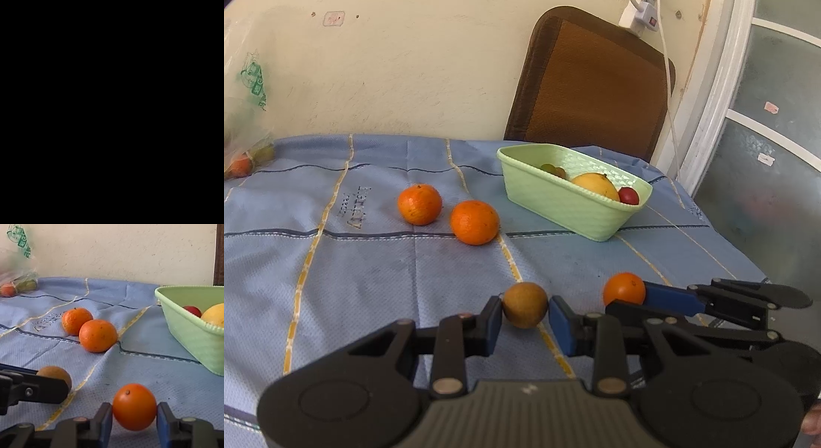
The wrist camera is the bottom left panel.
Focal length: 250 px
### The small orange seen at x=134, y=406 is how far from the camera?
approx. 0.14 m

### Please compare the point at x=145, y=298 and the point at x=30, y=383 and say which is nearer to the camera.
the point at x=30, y=383

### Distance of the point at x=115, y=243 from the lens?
approx. 0.51 m

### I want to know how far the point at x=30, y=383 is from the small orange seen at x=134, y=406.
approx. 0.07 m

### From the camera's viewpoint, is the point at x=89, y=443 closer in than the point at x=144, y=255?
yes

